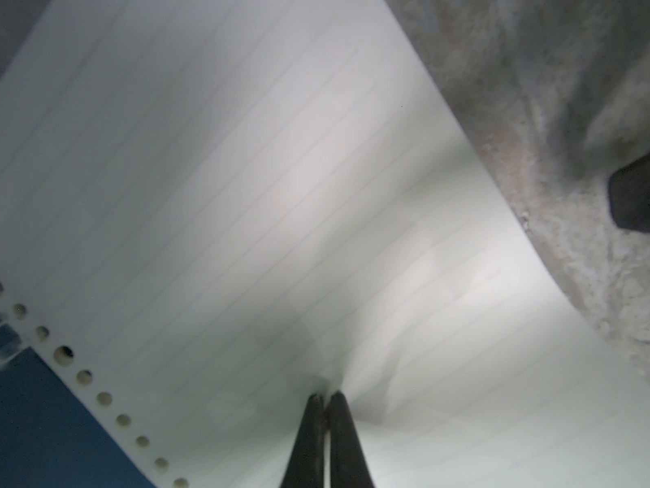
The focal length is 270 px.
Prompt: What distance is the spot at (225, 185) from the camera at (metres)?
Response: 0.082 m from the camera.

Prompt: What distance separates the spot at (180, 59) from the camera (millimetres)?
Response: Approximately 76 mm.

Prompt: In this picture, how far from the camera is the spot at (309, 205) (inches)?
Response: That's 3.2 in.

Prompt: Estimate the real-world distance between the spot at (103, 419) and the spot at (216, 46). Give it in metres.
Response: 0.121 m or so.

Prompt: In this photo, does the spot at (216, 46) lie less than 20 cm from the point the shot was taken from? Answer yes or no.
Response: Yes

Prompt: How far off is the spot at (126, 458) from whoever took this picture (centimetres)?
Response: Maybe 9.8 cm.

